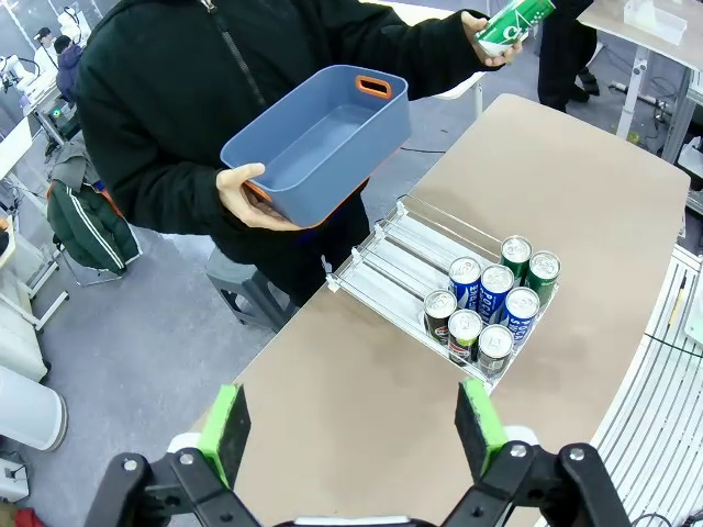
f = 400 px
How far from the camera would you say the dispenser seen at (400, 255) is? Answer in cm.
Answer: It's about 80.2 cm away.
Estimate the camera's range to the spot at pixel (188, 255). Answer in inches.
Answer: About 85.5 in.
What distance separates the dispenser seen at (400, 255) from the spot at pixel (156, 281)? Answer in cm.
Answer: I'd say 181.8 cm.
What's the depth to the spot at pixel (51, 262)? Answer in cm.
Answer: Somewhere near 244.5 cm.
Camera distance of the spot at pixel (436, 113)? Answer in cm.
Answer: The camera is 235.3 cm from the spot at pixel (436, 113).
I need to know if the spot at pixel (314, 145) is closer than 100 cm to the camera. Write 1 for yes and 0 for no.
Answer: 1
